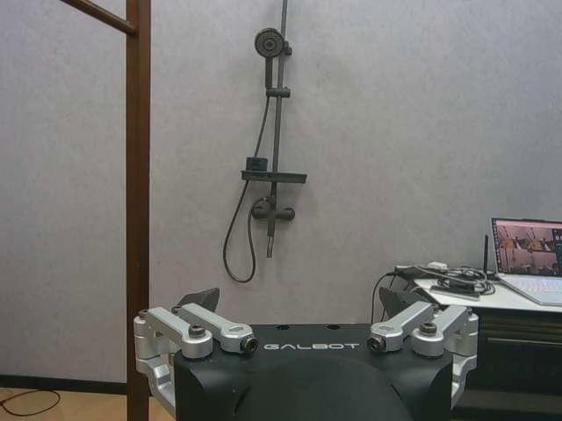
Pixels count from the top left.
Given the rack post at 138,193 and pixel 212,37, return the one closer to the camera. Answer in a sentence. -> Between the rack post at 138,193 and pixel 212,37, the one that comes first in depth is the rack post at 138,193.
